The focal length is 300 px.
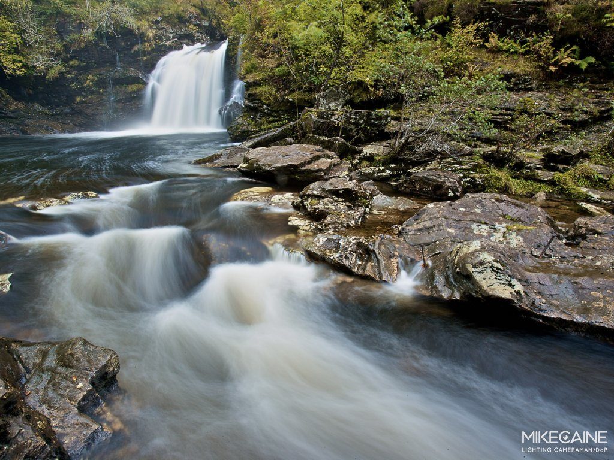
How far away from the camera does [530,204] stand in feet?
17.0

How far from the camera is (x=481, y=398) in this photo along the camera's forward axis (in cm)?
292

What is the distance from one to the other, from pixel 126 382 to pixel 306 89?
38.6ft

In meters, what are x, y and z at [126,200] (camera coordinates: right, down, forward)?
(-4.55, -0.75, 7.46)

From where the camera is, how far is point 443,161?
773cm

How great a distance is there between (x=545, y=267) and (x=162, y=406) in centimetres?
448

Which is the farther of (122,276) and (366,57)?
(366,57)

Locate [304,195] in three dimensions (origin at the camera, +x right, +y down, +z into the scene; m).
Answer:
(-0.06, -0.74, 6.36)

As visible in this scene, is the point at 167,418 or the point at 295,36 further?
the point at 295,36

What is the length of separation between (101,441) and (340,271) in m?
3.27

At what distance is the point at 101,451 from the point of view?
2211 mm

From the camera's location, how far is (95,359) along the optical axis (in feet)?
8.62

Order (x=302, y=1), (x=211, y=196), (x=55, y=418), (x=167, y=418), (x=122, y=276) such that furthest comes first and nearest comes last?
(x=302, y=1)
(x=211, y=196)
(x=122, y=276)
(x=167, y=418)
(x=55, y=418)

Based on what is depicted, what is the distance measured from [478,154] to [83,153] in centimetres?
1526

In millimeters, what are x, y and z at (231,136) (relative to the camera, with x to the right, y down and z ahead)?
(-3608, -4470, 14164)

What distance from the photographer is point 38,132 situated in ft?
62.2

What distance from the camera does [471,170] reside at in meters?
7.25

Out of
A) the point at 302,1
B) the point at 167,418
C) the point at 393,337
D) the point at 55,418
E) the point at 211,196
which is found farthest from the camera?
the point at 302,1

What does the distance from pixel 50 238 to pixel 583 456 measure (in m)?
7.77

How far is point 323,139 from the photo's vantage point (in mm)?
9281

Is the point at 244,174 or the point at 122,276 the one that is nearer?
the point at 122,276

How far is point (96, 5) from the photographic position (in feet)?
68.7

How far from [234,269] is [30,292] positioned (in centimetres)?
271
